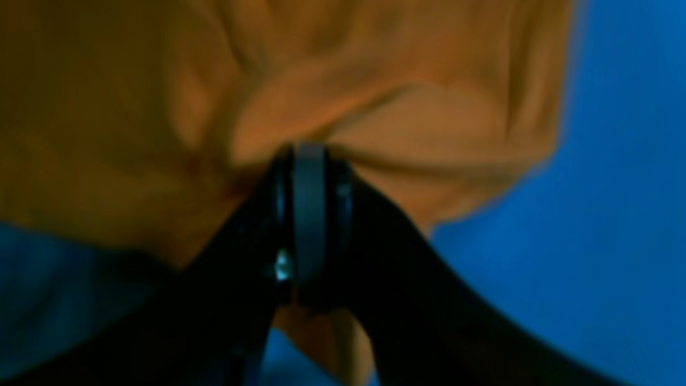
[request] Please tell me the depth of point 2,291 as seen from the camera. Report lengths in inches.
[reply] About 8.8 inches.
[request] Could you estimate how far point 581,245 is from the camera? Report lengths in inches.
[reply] About 6.6 inches.
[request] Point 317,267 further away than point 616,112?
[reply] No.
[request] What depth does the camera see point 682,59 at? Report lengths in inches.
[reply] About 6.7 inches.
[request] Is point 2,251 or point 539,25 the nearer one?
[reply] Point 539,25.
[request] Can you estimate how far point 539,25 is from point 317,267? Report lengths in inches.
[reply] About 6.0 inches.
